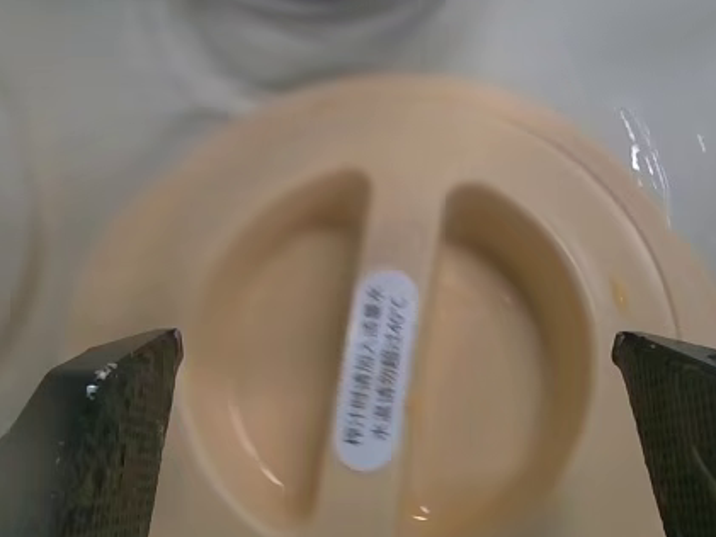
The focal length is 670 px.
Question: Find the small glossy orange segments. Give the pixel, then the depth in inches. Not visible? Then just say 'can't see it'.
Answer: can't see it

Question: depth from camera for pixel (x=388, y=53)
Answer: ~7 inches

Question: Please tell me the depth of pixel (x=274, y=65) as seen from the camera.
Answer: ~7 inches

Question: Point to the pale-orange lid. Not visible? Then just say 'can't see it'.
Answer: (x=392, y=412)

